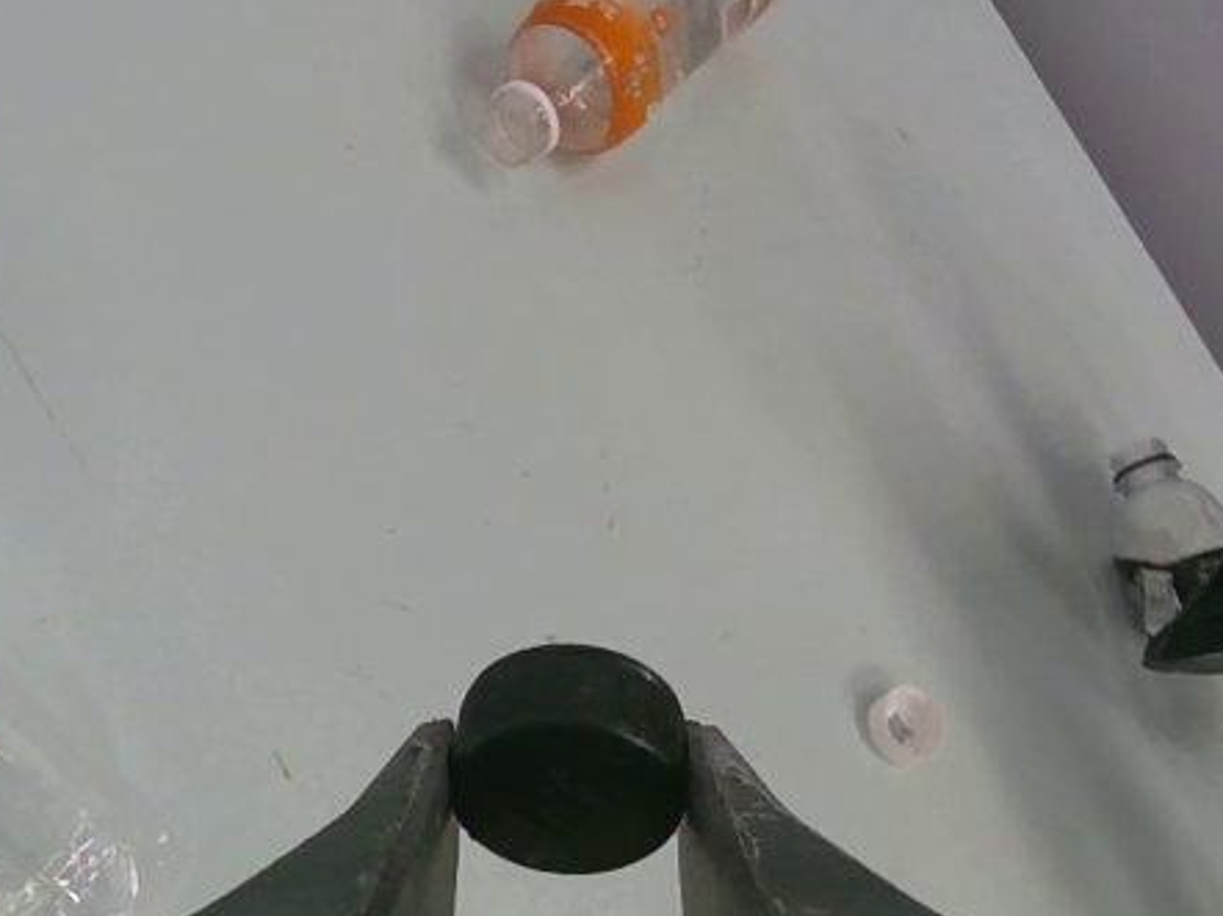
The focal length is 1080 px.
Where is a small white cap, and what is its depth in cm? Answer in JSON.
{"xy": [906, 726], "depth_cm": 43.5}
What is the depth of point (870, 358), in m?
0.521
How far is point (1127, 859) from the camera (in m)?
0.468
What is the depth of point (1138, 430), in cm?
60.0
